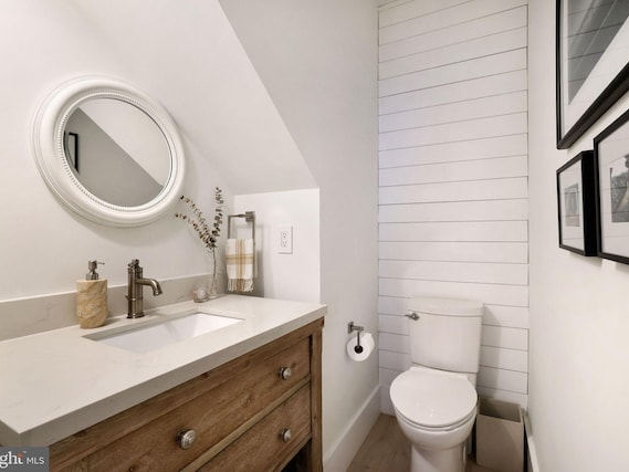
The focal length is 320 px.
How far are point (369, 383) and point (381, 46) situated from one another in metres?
2.32

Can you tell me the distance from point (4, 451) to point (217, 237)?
1.08 meters

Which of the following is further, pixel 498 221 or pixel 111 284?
pixel 498 221

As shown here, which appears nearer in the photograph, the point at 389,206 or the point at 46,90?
the point at 46,90

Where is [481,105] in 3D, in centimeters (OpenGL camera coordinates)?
(103, 80, -190)

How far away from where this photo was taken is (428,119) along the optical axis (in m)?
2.06

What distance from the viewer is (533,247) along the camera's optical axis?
5.30 feet

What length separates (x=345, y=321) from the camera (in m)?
1.73

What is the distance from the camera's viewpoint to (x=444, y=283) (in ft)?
6.54

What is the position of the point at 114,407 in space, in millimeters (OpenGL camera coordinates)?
(-368, -316, -596)

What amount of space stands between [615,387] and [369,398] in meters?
1.66

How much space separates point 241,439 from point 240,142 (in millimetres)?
1117

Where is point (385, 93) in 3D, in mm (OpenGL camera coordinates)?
(502, 1005, -2203)

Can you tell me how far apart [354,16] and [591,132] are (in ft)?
5.13

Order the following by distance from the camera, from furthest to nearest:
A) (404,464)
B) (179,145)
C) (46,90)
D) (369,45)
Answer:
(369,45) > (404,464) > (179,145) > (46,90)

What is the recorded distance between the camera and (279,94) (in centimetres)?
122

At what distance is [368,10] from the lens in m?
2.05

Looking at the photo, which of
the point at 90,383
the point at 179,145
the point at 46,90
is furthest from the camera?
the point at 179,145

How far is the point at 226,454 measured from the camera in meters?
0.85

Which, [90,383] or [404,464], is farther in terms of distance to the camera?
[404,464]

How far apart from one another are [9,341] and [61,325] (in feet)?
0.41

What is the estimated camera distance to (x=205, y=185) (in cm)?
153

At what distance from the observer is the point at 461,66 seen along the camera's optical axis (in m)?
1.96
